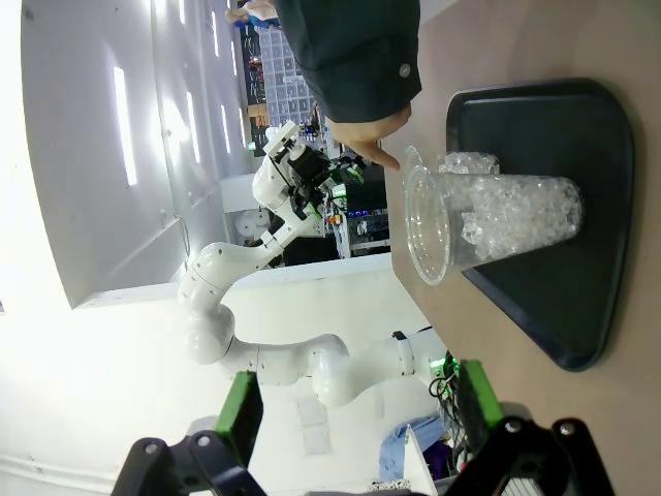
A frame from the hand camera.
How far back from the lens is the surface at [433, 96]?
around 556 millimetres
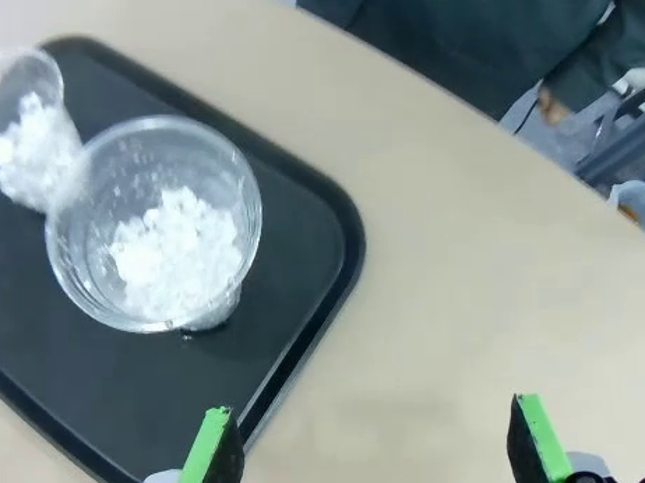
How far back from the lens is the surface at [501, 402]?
around 333 millimetres
